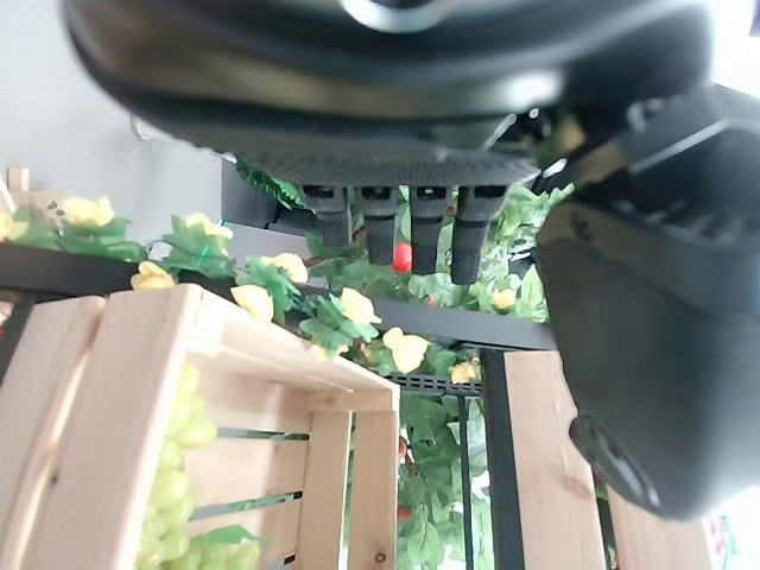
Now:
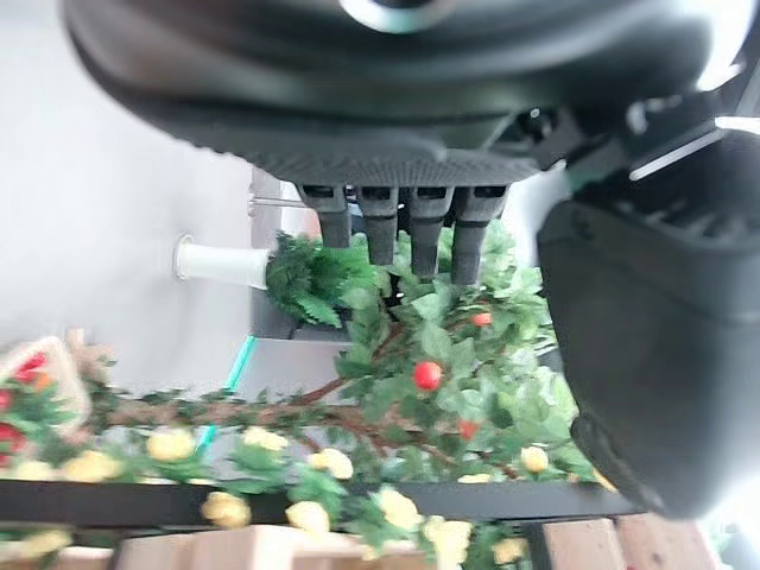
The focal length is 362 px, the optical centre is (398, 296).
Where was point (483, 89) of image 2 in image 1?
on the gripper
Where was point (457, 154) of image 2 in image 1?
on the gripper
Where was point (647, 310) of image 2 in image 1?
on the gripper
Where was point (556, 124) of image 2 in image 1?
on the gripper
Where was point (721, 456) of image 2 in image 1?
on the gripper
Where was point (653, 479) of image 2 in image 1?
on the gripper
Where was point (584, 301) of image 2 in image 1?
on the gripper
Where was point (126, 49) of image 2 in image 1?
on the gripper
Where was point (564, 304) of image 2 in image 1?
on the gripper
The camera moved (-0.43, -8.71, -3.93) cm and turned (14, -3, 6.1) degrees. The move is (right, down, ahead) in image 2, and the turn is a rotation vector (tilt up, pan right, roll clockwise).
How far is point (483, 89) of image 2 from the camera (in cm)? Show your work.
Match in image 1: it moves with the camera, so can't triangulate
Depth ~ 4.9 cm
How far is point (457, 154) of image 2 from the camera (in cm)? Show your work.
Match in image 1: it moves with the camera, so can't triangulate
Depth ~ 6.4 cm
